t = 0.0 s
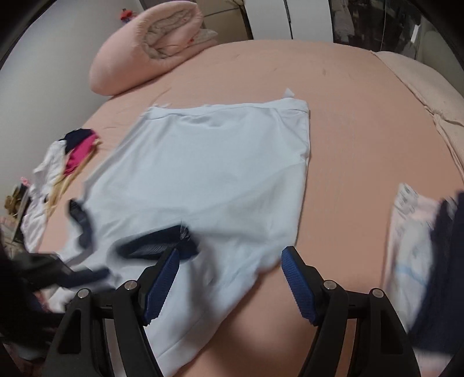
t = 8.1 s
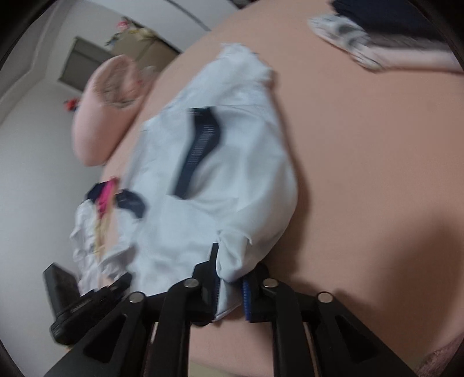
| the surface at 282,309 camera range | 61mm |
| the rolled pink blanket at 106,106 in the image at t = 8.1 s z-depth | 630mm |
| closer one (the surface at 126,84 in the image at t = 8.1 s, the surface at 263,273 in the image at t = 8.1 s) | the surface at 263,273 in the image at t = 8.1 s |
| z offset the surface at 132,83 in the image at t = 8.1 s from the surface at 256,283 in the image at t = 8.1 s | 599mm |
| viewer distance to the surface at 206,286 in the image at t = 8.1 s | 76mm |
